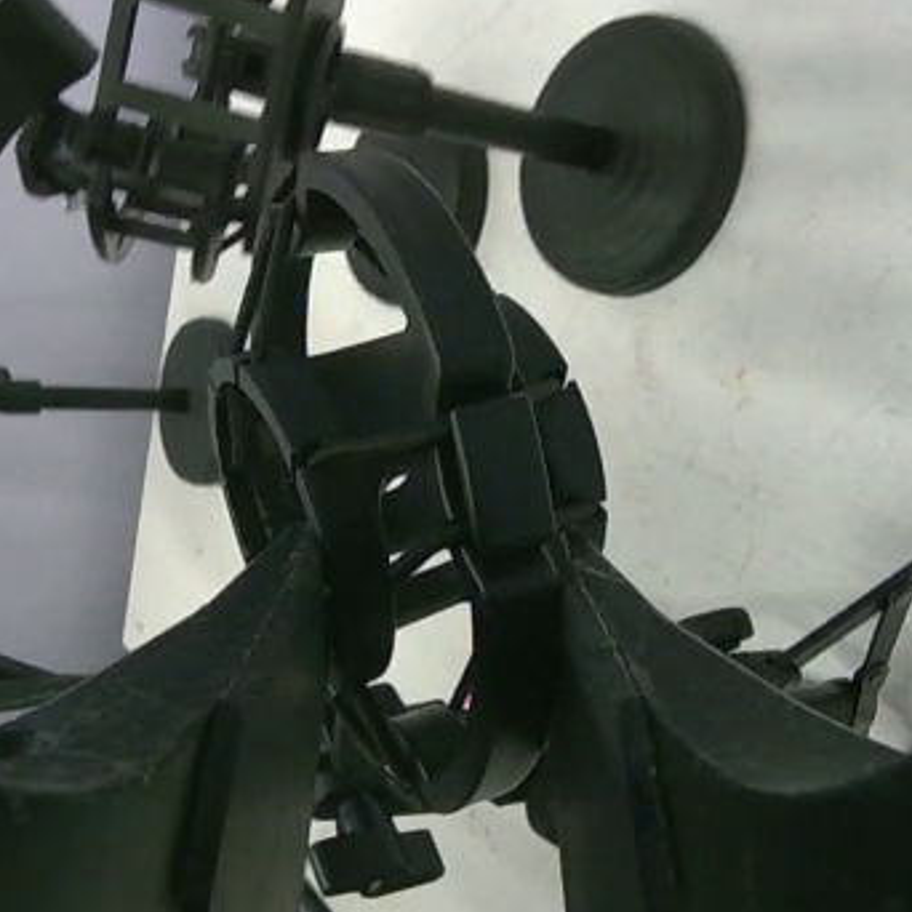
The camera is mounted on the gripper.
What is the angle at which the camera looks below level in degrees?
about 38°

